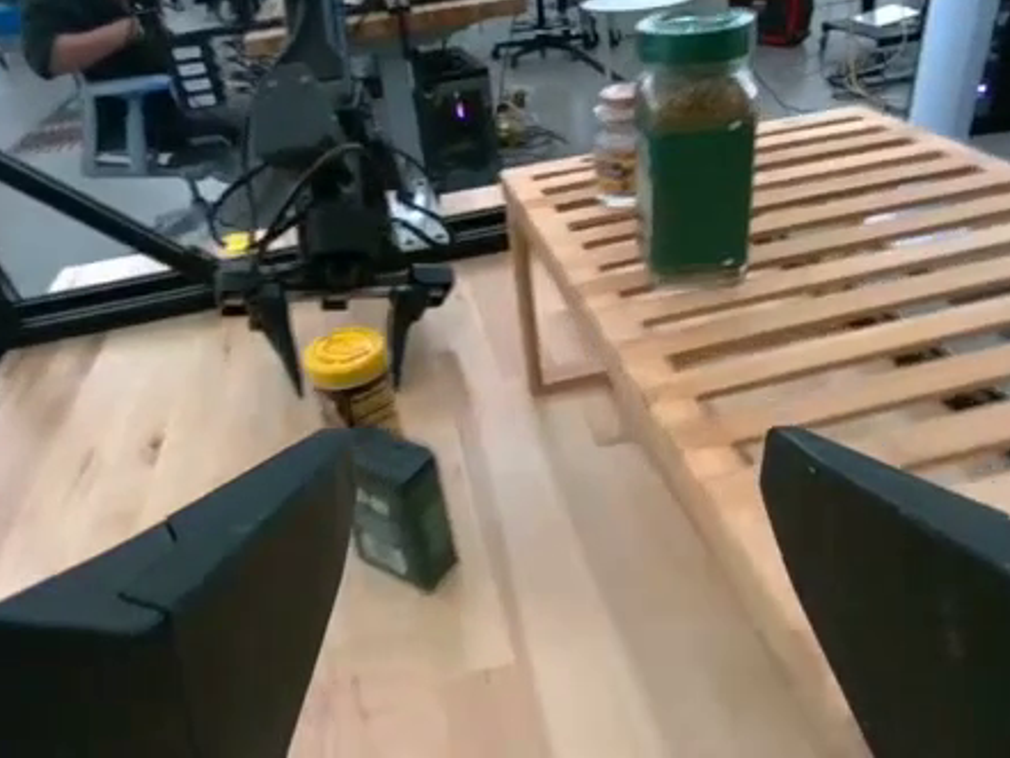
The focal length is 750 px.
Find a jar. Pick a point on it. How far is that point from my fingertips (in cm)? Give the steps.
Where the fingertips would meet: pixel (564, 470), depth ≈ 10.9 cm
Jar: pixel (697, 85), depth ≈ 28.3 cm
Forward = object depth - fingertip depth = 28.3 - 10.9 = 17.4 cm
Right of the fingertips ≈ 6.8 cm
Down from the fingertips ≈ -11.7 cm
Distance = √(forward² + right² + down²) = √(17.4² + 6.8² + (-11.7)²) = 22.0 cm
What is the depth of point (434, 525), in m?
0.40
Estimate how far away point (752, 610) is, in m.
0.20
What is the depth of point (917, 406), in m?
0.25
